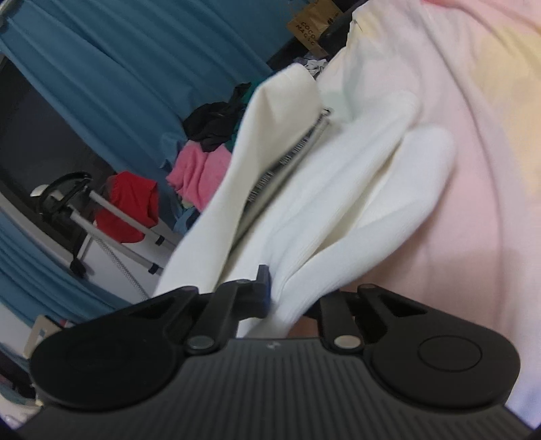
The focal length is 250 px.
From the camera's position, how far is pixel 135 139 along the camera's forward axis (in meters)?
1.22

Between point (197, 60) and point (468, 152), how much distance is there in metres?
1.54

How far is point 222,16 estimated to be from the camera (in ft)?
3.93

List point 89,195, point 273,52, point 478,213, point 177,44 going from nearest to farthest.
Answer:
point 478,213 < point 89,195 < point 177,44 < point 273,52

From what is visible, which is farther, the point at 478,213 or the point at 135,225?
the point at 135,225

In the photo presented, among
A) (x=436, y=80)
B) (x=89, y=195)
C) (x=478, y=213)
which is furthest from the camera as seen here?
(x=89, y=195)

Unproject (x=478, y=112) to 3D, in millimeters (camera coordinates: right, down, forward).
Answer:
(166, -83, 145)

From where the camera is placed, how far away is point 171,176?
116.9 cm

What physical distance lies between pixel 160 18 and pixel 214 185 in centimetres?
112.9

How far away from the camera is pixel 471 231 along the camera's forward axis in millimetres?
115

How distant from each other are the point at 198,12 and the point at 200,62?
350 millimetres

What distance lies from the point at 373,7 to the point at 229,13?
126.6 cm

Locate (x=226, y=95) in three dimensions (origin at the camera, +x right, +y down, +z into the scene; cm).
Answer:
(-29.9, -71.1, 138.8)

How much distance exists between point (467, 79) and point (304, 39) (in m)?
1.31

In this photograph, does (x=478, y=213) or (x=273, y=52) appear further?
(x=273, y=52)

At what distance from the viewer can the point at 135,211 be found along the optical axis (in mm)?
1053

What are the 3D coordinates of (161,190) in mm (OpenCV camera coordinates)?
(-593, -118, 1218)

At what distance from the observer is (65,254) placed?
51.69 inches

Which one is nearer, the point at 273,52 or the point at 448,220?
the point at 448,220

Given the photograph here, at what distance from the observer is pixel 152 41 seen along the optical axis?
1097 mm

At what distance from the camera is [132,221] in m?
1.04

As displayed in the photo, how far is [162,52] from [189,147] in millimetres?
635

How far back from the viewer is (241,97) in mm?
1070
